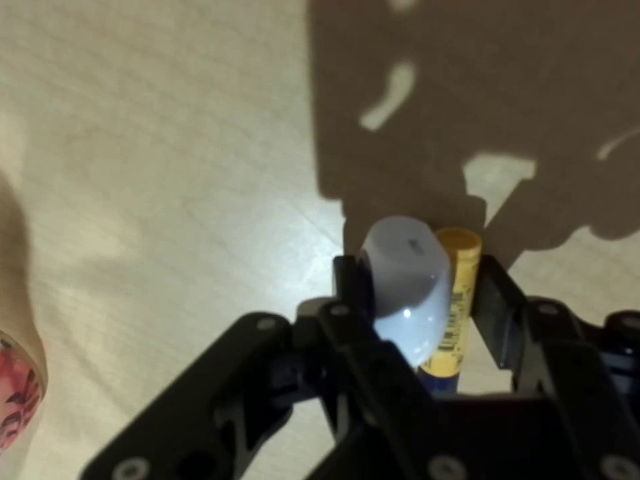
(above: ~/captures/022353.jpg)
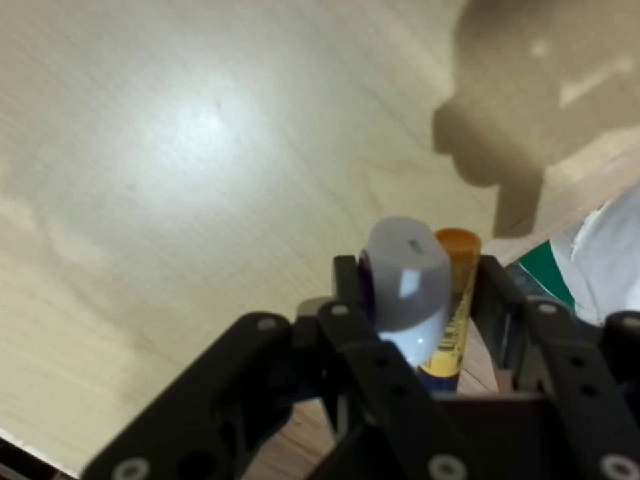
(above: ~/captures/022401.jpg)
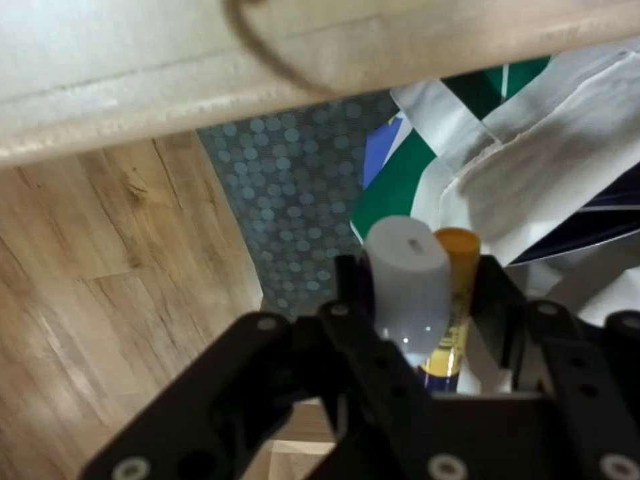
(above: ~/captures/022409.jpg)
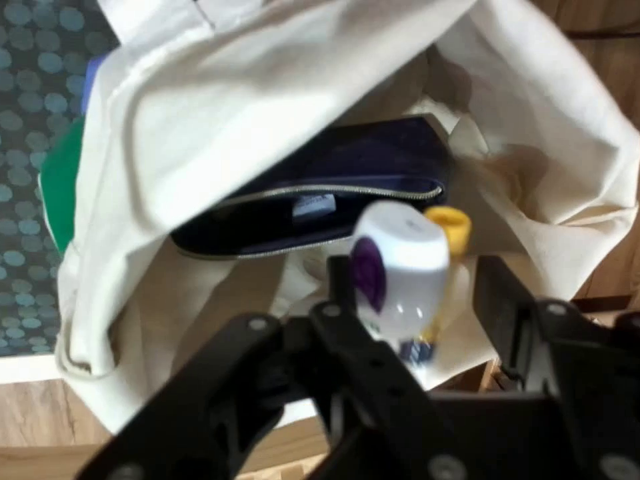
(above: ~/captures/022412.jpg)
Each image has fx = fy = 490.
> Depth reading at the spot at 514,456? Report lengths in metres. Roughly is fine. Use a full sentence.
From the viewpoint of this photo, the spot at 514,456 is 0.08 m away.
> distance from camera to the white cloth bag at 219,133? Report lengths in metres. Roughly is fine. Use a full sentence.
The estimated depth of the white cloth bag at 219,133 from the camera is 0.14 m.
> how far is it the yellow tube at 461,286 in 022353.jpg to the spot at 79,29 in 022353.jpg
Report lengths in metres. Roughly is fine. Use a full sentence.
The direct distance between the yellow tube at 461,286 in 022353.jpg and the spot at 79,29 in 022353.jpg works out to 0.15 m.
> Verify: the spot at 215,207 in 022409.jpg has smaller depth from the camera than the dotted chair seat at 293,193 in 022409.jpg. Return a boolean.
false
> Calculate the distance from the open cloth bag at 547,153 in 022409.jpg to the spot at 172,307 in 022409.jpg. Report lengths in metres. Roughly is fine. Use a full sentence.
The spot at 172,307 in 022409.jpg lies at a distance from the open cloth bag at 547,153 in 022409.jpg of about 1.08 m.
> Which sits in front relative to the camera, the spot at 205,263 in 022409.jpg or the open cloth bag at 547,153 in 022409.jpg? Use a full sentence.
Of the spot at 205,263 in 022409.jpg and the open cloth bag at 547,153 in 022409.jpg, the shallower in depth is the open cloth bag at 547,153 in 022409.jpg.
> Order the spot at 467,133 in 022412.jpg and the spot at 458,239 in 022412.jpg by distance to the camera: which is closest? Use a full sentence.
The nearer to the camera, of the spot at 467,133 in 022412.jpg and the spot at 458,239 in 022412.jpg, is the spot at 458,239 in 022412.jpg.
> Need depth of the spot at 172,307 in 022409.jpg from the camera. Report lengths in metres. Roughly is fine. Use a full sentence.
Measured from the camera, the spot at 172,307 in 022409.jpg is 1.19 m away.
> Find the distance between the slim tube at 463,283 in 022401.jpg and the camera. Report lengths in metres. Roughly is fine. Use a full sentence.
The z-distance from the camera to the slim tube at 463,283 in 022401.jpg is 0.16 m.
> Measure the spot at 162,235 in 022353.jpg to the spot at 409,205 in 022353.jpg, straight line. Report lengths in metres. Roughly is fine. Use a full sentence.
The spot at 162,235 in 022353.jpg and the spot at 409,205 in 022353.jpg sit about 0.09 m from each other.
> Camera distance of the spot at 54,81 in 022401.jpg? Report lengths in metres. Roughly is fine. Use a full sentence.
Seen from the camera, the spot at 54,81 in 022401.jpg lies at a depth of 0.22 m.
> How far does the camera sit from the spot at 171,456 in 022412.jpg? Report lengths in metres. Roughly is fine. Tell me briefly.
The spot at 171,456 in 022412.jpg sits 0.08 m from the camera.
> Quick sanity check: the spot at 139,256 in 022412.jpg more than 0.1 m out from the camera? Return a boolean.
true
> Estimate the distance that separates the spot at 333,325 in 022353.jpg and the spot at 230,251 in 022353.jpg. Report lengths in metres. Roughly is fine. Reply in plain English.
Straight-line distance, the spot at 333,325 in 022353.jpg to the spot at 230,251 in 022353.jpg: 0.08 m.
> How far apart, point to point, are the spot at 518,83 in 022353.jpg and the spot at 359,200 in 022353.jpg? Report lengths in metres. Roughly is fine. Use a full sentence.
The real-world distance between the spot at 518,83 in 022353.jpg and the spot at 359,200 in 022353.jpg is approximately 0.06 m.
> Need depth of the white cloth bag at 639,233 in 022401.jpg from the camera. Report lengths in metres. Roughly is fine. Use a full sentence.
The picture puts the white cloth bag at 639,233 in 022401.jpg at a depth of 0.29 m.
